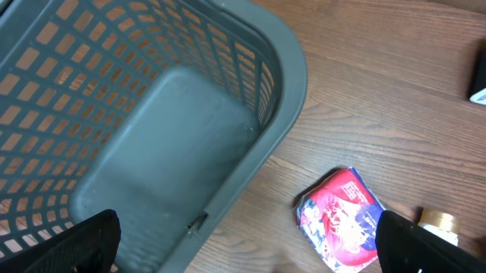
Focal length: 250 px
<question>In gripper-forward terms, how far away is the grey basket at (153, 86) from the tips?</question>
<answer>Approx. 39.3 centimetres.</answer>
<question>Does the end effector need a leftward or rightward shift to align with the grey basket?</question>
<answer>Left.</answer>
